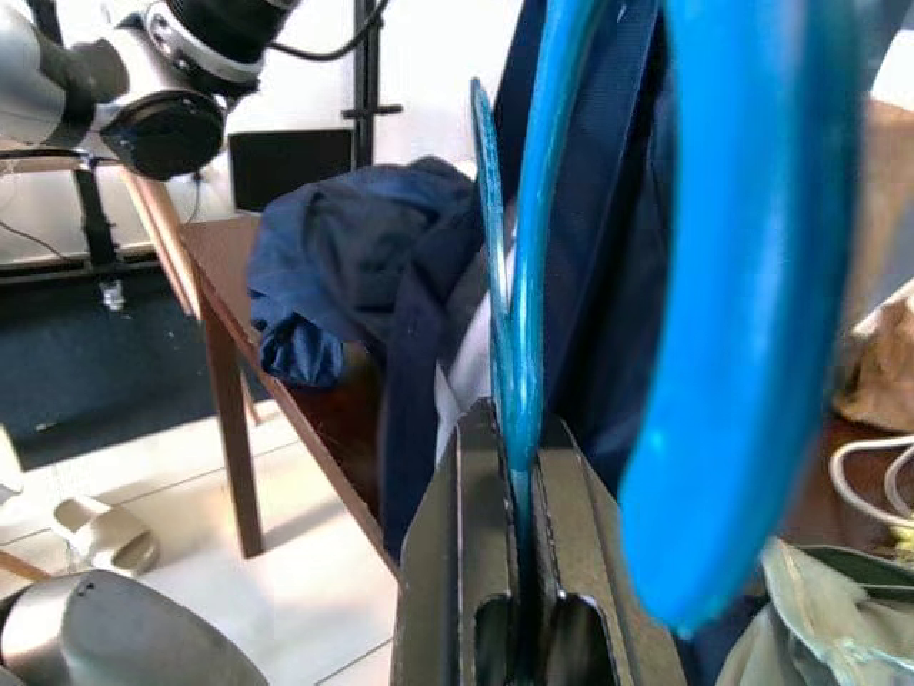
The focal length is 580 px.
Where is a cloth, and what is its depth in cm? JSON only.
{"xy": [337, 239], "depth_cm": 40.0}
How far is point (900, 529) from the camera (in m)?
0.446
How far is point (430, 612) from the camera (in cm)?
6.4
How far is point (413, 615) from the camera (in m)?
0.065
